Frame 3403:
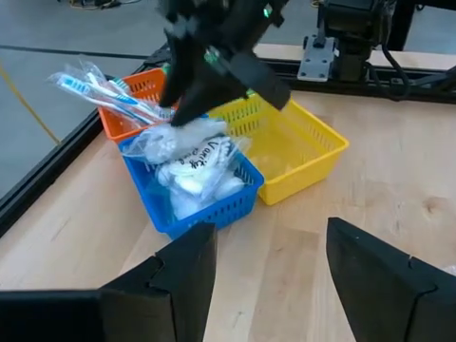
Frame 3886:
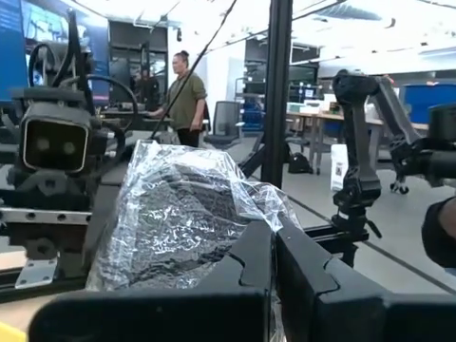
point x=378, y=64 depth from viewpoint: 5.257 m
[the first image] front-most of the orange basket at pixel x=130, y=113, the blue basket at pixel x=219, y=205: the blue basket
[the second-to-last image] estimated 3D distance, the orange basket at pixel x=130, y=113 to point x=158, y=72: 0.098 m
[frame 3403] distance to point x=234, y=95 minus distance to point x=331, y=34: -0.182 m
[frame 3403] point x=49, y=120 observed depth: 2.126 m
